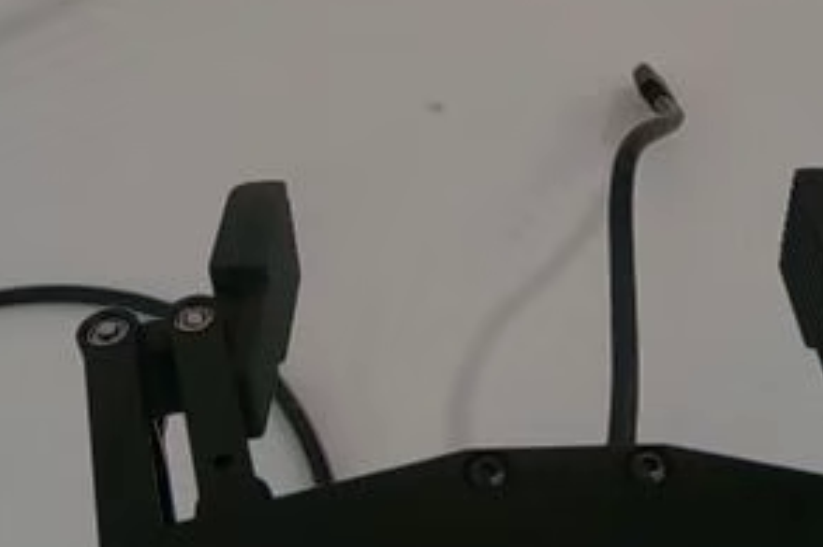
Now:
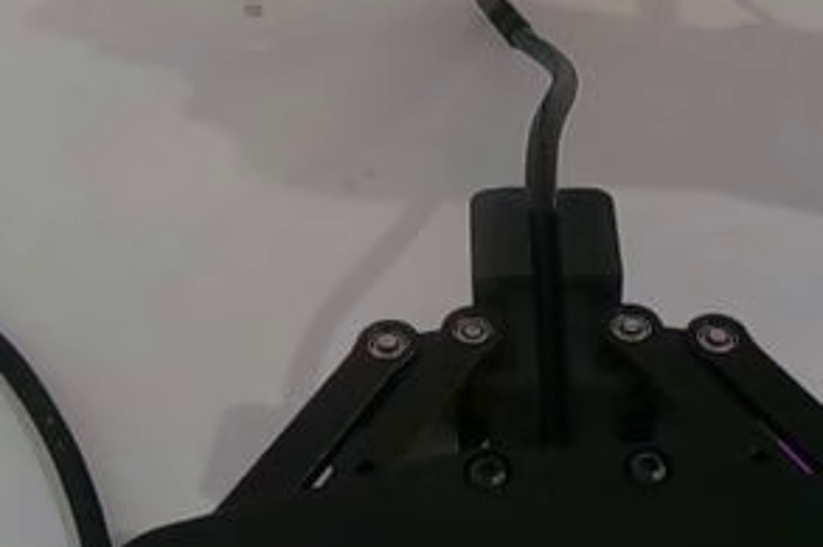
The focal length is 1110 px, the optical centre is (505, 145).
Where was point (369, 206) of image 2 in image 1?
[526, 246]
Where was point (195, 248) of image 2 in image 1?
[394, 284]
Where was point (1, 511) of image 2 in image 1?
hidden
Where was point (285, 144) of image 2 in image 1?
[462, 205]
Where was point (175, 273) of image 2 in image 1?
[379, 303]
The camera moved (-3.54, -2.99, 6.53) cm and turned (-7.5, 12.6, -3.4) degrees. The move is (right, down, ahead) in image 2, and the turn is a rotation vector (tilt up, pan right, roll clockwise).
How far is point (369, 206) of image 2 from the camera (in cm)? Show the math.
In image 1: (526, 246)
Lens distortion: small
Without the rotation = (526, 246) rotated by (7.5, -12.6, 3.4) degrees = (277, 94)
Parallax in y = 94 - 206 = -112 px
Pixels from centre = 94 - 145 = -51 px
Depth = (focal length * move down - pixels from centre * move ahead) / parallax = (1110 * (-2.99) - (-51) * 6.53) / (-112) = (-3318.9 - (-333.03)) / (-112) = -2985.87 / (-112) = 26.7 cm
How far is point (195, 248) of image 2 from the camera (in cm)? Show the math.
In image 1: (394, 284)
Lens distortion: small
Without the rotation = (394, 284) rotated by (7.5, -12.6, 3.4) degrees = (135, 126)
Parallax in y = 126 - 248 = -122 px
Pixels from centre = 126 - 145 = -19 px
Depth = (focal length * move down - pixels from centre * move ahead) / parallax = (1110 * (-2.99) - (-19) * 6.53) / (-122) = (-3318.9 - (-124.07)) / (-122) = -3194.83 / (-122) = 26.2 cm
